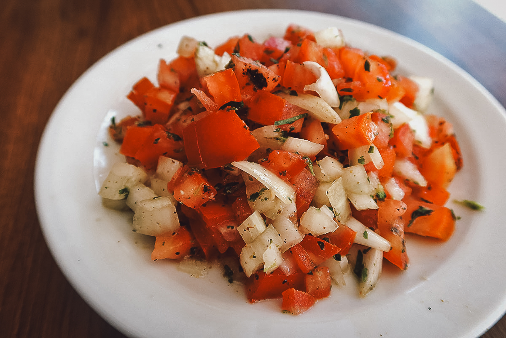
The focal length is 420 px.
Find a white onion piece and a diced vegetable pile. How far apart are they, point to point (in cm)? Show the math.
White onion piece: at (313, 107), depth ≈ 15.8 cm
Diced vegetable pile: at (283, 161), depth ≈ 14.6 cm
Offset across the image ≈ 2.4 cm
Depth offset = 15.8 − 14.6 = 1.2 cm
Total distance = √(offset across the image² + depth offset²) = √(2.4² + 1.2²) = 2.7 cm
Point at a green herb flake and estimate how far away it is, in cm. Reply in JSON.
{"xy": [290, 119], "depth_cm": 15.8}
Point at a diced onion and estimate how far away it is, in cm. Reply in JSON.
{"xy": [268, 180], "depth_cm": 14.1}
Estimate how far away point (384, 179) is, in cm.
16.5
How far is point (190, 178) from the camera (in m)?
0.147
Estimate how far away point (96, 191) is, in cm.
16.0
